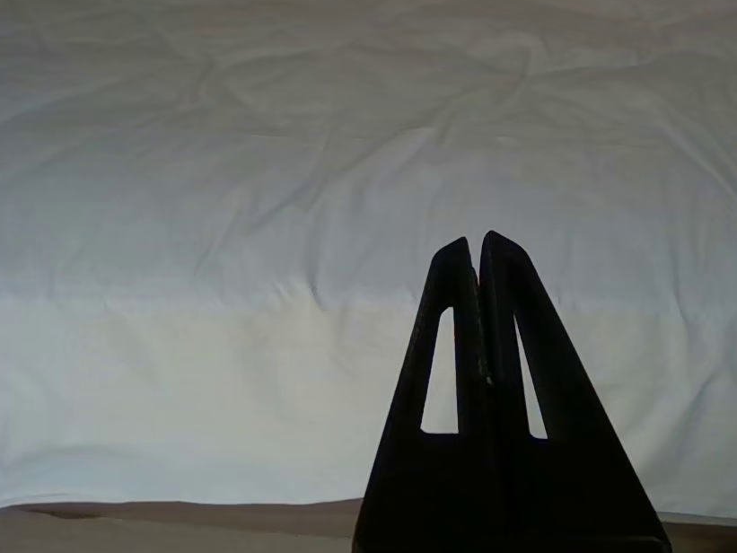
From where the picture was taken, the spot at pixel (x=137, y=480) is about 534 millimetres away.
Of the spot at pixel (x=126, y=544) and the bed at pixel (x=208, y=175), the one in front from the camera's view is the bed at pixel (x=208, y=175).
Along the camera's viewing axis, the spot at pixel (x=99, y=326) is 427 millimetres out.
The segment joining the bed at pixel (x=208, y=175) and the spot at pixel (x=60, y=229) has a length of 109 millimetres.
